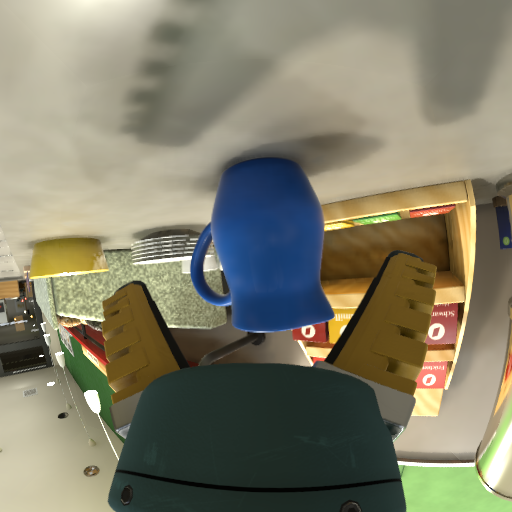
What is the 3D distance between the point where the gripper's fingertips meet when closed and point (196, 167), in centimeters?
8.6

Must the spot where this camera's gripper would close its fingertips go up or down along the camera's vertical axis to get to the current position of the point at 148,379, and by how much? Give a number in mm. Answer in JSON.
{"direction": "down", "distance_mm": 18}

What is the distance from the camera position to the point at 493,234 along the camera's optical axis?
364 mm

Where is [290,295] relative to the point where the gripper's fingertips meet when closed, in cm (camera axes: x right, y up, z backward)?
(1.5, -0.4, -1.9)

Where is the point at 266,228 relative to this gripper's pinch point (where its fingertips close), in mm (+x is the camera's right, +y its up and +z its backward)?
(1, 32, -12)

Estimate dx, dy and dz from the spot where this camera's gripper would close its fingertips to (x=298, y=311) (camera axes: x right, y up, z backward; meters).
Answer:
(0.020, -0.013, -0.019)

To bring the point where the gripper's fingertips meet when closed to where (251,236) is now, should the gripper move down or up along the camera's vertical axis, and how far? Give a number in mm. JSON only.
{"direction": "up", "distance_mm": 28}

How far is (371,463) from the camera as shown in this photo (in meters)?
0.029

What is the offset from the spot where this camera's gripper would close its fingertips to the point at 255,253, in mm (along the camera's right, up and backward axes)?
(-4, 19, -16)

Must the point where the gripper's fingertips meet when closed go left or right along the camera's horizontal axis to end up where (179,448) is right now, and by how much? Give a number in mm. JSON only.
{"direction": "left", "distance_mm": 16}

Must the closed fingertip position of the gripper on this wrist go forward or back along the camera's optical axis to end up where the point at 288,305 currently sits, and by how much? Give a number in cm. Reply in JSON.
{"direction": "forward", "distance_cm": 1.9}

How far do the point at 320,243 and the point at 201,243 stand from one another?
93mm

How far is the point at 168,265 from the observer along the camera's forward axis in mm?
638

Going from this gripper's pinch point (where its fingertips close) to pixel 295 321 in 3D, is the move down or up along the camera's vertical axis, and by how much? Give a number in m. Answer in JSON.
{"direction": "down", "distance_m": 0.019}

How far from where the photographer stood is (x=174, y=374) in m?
0.046

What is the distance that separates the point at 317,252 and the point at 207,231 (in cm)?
8.6

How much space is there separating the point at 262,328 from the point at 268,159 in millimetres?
96

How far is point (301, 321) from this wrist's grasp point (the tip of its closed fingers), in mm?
34

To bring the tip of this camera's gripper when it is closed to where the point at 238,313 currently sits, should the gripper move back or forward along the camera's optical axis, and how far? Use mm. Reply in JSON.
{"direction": "forward", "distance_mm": 30}

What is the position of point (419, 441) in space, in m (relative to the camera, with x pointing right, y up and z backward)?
(0.451, -0.512, -0.451)
